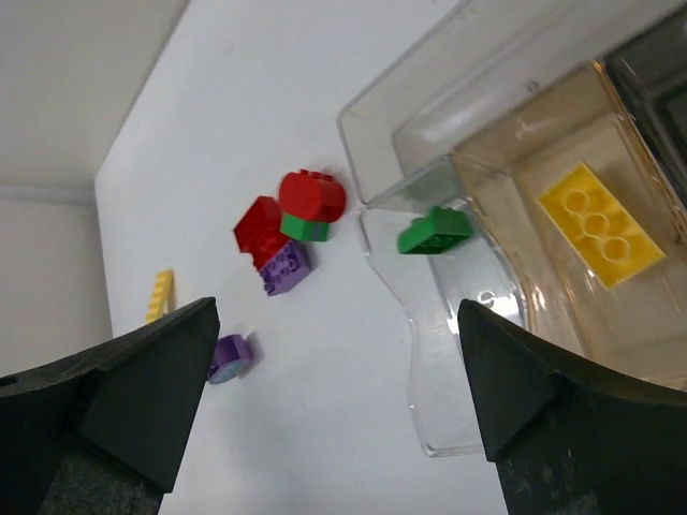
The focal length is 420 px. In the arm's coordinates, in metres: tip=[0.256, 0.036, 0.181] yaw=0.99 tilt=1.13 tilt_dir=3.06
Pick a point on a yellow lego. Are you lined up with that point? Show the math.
Yellow lego: at (604, 235)
Going straight down, the gripper lands at: (529, 293)
Error right in the image ≈ 0.048 m
Error up in the image ≈ 0.031 m
Image right, in the arm's axes = (cos(yaw), sin(yaw)) = (cos(0.99), sin(0.99)) = (0.549, 0.836)
Image up, in the arm's axes = (-sin(yaw), cos(yaw)) = (-0.836, 0.549)
Move = error right × image right + error up × image up = 0.048 × (0.549, 0.836) + 0.031 × (-0.836, 0.549) = (0.000, 0.057) m
Goal = tip + move = (0.256, 0.036) + (0.000, 0.057) = (0.256, 0.093) m
Distance to move = √(0.000² + 0.057²) = 0.057 m
Lined up (within 0.02 m)? 0.057 ≥ 0.02, so no
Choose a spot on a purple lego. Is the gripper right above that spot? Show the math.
Purple lego: at (287, 268)
Going straight down, the gripper lands at: (529, 293)
Error right in the image ≈ -0.228 m
Error up in the image ≈ 0.017 m
Image right, in the arm's axes = (cos(yaw), sin(yaw)) = (cos(0.99), sin(0.99)) = (0.549, 0.836)
Image up, in the arm's axes = (-sin(yaw), cos(yaw)) = (-0.836, 0.549)
Move = error right × image right + error up × image up = -0.228 × (0.549, 0.836) + 0.017 × (-0.836, 0.549) = (-0.139, -0.181) m
Goal = tip + move = (0.256, 0.036) + (-0.139, -0.181) = (0.117, -0.145) m
Distance to move = √((-0.139)² + (-0.181)²) = 0.228 m
Lined up (within 0.02 m)? 0.228 ≥ 0.02, so no
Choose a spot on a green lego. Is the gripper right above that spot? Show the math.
Green lego: at (298, 230)
Going straight down, the gripper lands at: (529, 293)
Error right in the image ≈ -0.195 m
Error up in the image ≈ 0.050 m
Image right, in the arm's axes = (cos(yaw), sin(yaw)) = (cos(0.99), sin(0.99)) = (0.549, 0.836)
Image up, in the arm's axes = (-sin(yaw), cos(yaw)) = (-0.836, 0.549)
Move = error right × image right + error up × image up = -0.195 × (0.549, 0.836) + 0.050 × (-0.836, 0.549) = (-0.149, -0.136) m
Goal = tip + move = (0.256, 0.036) + (-0.149, -0.136) = (0.107, -0.100) m
Distance to move = √((-0.149)² + (-0.136)²) = 0.202 m
Lined up (within 0.02 m)? 0.202 ≥ 0.02, so no
